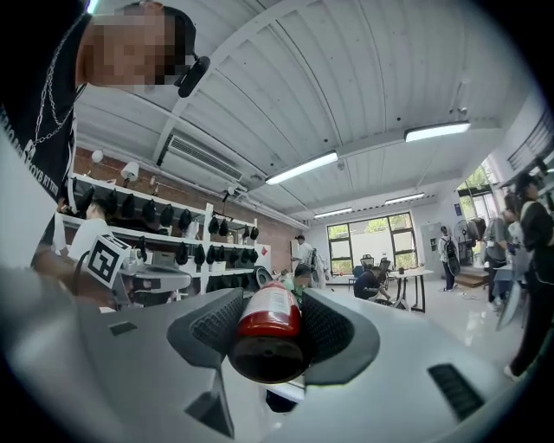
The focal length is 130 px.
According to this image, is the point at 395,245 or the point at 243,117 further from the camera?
the point at 395,245

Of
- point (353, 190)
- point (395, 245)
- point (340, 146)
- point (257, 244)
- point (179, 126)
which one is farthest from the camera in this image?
point (395, 245)

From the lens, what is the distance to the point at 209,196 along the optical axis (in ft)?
8.01

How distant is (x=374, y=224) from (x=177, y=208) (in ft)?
18.62

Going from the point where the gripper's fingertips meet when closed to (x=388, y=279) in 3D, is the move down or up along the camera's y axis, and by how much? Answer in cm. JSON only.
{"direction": "down", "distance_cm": 161.7}

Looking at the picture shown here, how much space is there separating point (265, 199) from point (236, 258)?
2043mm

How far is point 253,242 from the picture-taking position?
8.026ft

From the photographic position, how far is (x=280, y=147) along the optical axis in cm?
191.9

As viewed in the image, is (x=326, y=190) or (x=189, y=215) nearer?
(x=189, y=215)

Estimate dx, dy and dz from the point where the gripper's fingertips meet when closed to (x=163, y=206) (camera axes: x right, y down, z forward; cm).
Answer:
(-134.0, -25.3, 116.1)

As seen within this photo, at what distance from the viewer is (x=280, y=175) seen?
200.7 centimetres

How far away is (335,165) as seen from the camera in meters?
2.30

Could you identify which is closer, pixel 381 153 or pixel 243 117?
pixel 243 117

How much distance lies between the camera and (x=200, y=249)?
152.8cm

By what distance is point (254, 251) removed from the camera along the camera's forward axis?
2.33 metres

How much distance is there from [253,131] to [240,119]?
0.845ft

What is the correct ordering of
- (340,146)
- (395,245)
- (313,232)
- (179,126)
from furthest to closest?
(313,232)
(395,245)
(340,146)
(179,126)

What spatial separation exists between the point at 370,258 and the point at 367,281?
225.5 centimetres

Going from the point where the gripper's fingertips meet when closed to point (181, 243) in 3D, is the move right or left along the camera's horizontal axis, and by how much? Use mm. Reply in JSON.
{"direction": "left", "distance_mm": 1122}

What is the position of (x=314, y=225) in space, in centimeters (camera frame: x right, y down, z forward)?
(165.1, 10.0, 547.7)

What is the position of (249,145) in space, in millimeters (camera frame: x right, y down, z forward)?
(-416, -1219, 1861)

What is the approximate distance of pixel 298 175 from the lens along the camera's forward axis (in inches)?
104.47

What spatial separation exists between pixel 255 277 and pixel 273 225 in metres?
2.14

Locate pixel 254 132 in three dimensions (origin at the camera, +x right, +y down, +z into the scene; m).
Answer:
(-0.302, -1.284, 1.628)

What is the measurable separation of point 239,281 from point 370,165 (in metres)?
3.30

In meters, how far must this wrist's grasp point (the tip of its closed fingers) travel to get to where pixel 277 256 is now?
4.01

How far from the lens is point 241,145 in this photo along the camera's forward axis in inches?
72.46
